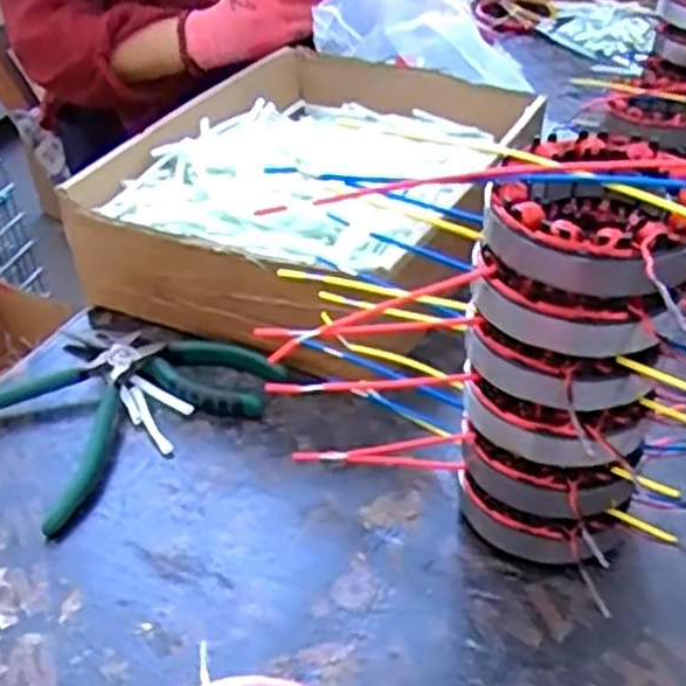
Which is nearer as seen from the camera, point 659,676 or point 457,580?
point 659,676

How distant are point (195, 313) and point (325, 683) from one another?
28.0 centimetres

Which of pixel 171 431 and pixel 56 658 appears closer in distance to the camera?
pixel 56 658

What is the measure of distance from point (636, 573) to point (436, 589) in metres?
0.099

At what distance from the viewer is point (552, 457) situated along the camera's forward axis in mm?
396

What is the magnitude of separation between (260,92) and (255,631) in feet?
1.561

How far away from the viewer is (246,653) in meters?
0.411

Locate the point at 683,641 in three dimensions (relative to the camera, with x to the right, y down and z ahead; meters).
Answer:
(0.156, 0.136, 0.412)

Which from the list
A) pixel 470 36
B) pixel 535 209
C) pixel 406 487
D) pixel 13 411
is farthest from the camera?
pixel 470 36

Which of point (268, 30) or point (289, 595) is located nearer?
point (289, 595)

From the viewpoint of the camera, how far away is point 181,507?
48.0cm

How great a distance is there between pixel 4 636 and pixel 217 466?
142 millimetres

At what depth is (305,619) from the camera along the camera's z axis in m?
0.424

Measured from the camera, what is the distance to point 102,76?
0.941 m

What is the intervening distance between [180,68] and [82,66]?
0.101 metres

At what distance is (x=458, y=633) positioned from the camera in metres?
0.419

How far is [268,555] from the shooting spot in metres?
0.455

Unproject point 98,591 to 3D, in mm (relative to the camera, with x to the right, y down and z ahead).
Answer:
(-120, 122, 438)

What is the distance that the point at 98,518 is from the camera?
18.87 inches

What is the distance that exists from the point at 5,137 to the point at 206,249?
1604mm

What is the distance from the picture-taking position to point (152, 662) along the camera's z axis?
1.337 ft

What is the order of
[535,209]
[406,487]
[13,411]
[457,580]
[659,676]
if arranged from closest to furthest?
[535,209] < [659,676] < [457,580] < [406,487] < [13,411]

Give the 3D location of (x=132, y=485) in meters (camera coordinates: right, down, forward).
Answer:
(-0.117, 0.079, 0.495)
